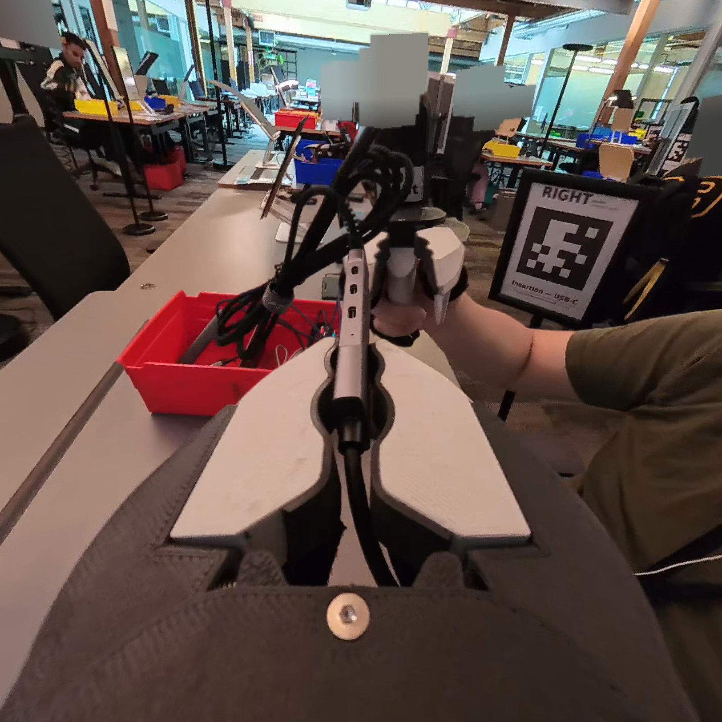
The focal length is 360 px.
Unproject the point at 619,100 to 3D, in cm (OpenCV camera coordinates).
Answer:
(306.4, -307.2, 431.6)

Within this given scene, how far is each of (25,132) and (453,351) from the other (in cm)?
120.0

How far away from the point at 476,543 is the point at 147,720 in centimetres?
5.1

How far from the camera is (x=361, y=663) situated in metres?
0.045

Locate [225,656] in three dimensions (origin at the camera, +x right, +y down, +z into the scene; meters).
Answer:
(-0.017, 0.038, 0.045)

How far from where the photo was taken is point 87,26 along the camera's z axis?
15.602 ft

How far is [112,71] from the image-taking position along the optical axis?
3782 millimetres

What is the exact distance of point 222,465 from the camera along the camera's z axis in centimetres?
7.7

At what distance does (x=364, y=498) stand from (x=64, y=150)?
6094mm

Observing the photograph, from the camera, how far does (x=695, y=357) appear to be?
14.49 inches

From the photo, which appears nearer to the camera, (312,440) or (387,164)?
(312,440)

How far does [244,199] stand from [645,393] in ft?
5.691

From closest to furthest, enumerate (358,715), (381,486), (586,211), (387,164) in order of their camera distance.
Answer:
(358,715)
(381,486)
(387,164)
(586,211)

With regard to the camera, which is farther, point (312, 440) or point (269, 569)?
point (312, 440)

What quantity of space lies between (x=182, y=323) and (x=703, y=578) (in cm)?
73.0

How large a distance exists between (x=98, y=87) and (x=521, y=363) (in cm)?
476.1

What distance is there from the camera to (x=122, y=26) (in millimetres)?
4982

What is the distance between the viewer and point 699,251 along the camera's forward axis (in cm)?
139.1

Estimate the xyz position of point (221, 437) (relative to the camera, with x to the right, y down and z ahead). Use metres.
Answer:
(-0.033, 0.018, 0.084)

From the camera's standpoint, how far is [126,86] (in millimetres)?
2926

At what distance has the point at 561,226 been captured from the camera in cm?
77.1

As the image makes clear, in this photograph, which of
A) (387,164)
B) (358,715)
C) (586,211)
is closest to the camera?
(358,715)
